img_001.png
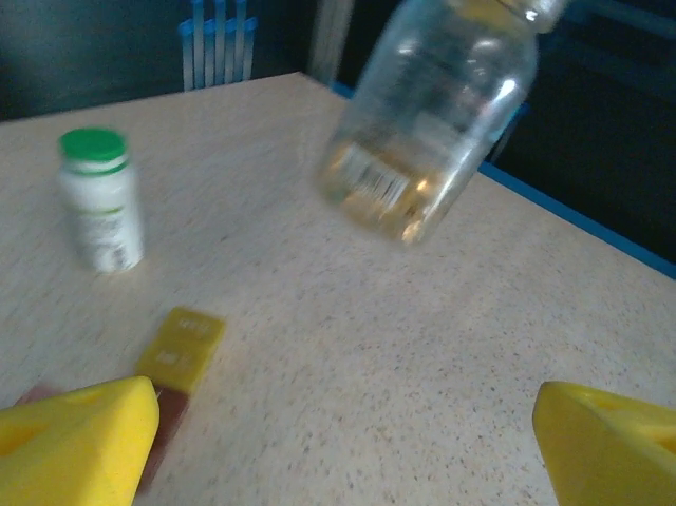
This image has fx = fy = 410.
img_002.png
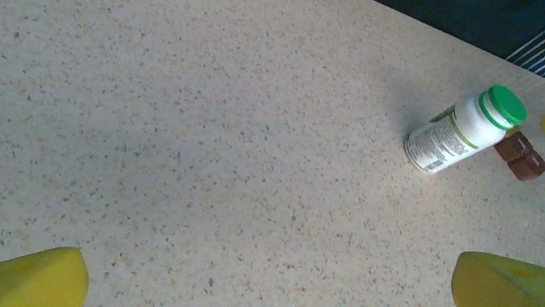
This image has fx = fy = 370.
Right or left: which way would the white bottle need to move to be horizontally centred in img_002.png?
left
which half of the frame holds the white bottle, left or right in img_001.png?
left
